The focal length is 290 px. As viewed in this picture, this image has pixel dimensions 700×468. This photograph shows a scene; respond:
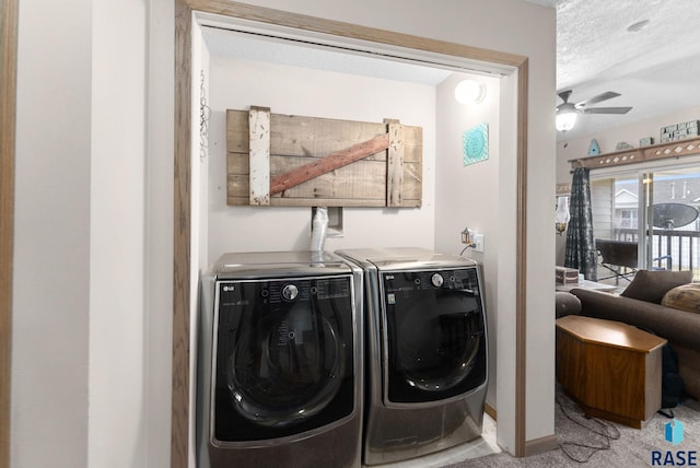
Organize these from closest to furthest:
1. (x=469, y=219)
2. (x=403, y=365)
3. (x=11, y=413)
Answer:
(x=11, y=413), (x=403, y=365), (x=469, y=219)

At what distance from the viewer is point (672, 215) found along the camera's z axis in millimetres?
3990

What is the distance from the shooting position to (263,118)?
6.61 feet

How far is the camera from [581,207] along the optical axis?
14.9 feet

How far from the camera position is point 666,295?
6.96 ft

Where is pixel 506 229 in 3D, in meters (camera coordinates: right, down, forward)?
(0.82, -0.03, 1.53)

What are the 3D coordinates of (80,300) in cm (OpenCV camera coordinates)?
(-63, 16, 69)

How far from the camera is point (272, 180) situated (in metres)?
2.06

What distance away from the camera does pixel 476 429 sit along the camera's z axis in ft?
5.41

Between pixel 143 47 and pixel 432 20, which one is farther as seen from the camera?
pixel 432 20

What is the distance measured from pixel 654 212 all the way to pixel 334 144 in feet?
15.4

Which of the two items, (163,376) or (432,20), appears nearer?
(163,376)

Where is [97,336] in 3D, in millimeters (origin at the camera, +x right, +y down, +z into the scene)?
(-626, 254, 732)

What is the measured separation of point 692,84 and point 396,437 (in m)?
4.06

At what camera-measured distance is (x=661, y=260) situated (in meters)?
4.19

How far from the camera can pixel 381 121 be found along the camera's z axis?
7.58 ft

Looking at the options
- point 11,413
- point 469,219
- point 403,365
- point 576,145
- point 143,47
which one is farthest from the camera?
point 576,145

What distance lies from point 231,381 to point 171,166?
90cm

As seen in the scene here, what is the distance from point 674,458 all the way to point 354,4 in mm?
2711

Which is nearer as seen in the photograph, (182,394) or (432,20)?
(182,394)

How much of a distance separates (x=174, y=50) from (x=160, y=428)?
1373 millimetres

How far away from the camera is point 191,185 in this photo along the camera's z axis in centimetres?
112

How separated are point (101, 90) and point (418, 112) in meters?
2.12
